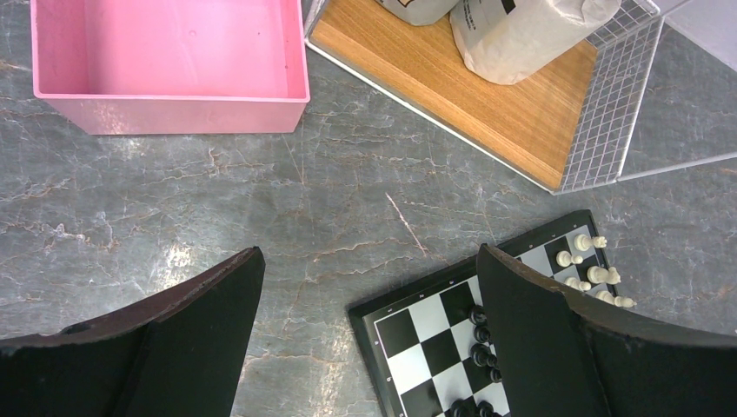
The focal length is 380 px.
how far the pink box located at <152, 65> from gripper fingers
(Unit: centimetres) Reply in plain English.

The gap between the jaw tips and the pink box located at <152, 65> is about 25.1 cm.

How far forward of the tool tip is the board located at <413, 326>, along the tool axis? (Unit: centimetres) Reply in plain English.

Along the tool axis, the board located at <413, 326> sits beyond the tool tip by 4.5 cm.

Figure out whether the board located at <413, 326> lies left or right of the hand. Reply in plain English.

The lateral correction needed for the board located at <413, 326> is to the right.

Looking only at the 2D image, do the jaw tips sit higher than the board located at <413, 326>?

Yes.

